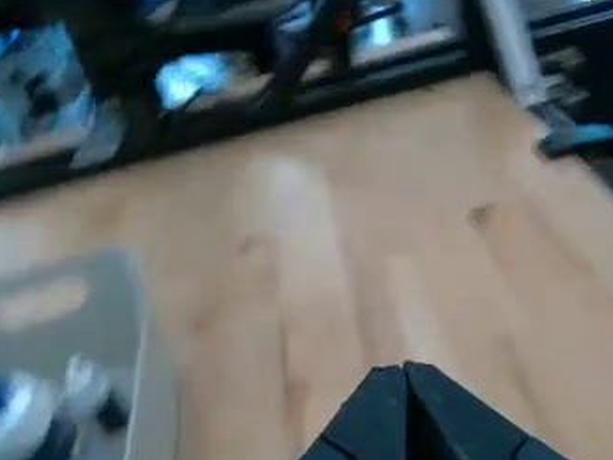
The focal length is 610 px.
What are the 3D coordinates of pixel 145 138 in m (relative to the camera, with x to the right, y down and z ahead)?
(-0.168, -0.095, 0.656)

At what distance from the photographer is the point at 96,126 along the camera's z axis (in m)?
0.697

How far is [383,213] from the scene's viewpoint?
44.9 centimetres

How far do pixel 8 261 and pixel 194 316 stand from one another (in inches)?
9.32

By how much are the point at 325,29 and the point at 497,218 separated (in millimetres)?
310

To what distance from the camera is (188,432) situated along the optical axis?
316mm

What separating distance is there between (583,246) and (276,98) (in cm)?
38.0

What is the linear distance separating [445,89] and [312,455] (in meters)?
0.587

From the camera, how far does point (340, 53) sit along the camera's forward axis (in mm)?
700

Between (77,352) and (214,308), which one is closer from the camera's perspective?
(77,352)

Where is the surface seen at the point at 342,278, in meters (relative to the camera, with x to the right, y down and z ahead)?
(0.024, 0.032, 0.394)

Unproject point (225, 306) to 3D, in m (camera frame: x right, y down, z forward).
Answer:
(-0.053, 0.051, 0.403)

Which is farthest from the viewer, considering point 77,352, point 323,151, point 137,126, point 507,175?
point 137,126

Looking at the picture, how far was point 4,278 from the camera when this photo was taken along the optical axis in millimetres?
337

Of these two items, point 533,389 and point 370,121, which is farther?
point 370,121

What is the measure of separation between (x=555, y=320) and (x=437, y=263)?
8.9 centimetres

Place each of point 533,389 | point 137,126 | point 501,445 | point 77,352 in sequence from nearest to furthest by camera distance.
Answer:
point 501,445, point 533,389, point 77,352, point 137,126

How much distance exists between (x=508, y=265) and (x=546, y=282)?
2.8 cm

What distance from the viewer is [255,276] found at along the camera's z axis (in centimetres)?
42.3

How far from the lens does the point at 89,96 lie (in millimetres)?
667

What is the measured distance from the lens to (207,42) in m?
0.862

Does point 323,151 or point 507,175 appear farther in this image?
point 323,151

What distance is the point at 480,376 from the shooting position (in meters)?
0.292
